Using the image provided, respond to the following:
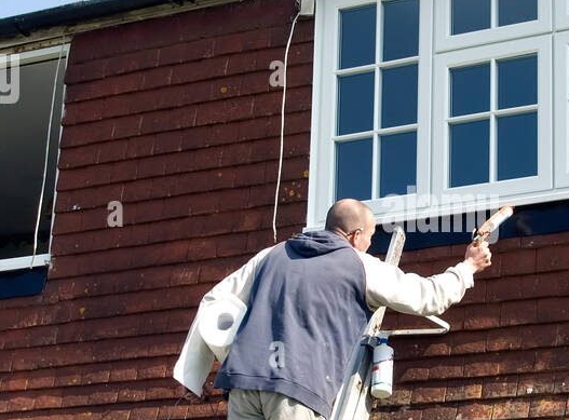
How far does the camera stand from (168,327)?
8378mm

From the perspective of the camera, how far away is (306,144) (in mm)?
8324

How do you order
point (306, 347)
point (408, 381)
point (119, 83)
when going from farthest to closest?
point (119, 83), point (408, 381), point (306, 347)

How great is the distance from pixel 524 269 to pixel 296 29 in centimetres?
225

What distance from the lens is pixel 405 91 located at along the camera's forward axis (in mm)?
8100

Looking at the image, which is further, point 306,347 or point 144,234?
point 144,234

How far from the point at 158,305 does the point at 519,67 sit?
256 centimetres

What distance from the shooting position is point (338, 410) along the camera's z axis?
18.9 ft

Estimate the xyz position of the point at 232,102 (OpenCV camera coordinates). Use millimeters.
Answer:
(-312, -660, 8746)

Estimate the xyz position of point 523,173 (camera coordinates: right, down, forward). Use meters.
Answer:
(1.29, -0.20, 7.57)

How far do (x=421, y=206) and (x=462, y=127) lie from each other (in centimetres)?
51

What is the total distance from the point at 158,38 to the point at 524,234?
3022mm

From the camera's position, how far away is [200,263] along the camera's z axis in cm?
844

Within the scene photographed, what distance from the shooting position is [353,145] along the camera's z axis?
820 cm

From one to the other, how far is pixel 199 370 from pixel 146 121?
9.62 ft

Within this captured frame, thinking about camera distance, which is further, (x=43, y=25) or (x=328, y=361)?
(x=43, y=25)

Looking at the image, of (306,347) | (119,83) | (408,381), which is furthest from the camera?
(119,83)

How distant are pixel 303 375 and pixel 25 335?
3752mm

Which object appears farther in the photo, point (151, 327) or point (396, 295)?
point (151, 327)

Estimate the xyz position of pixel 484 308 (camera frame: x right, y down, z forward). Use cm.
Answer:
(106, 52, 740)

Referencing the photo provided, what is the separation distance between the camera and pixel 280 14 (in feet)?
28.8

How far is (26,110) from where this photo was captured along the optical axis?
10.9 m

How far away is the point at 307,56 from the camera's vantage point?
28.0ft
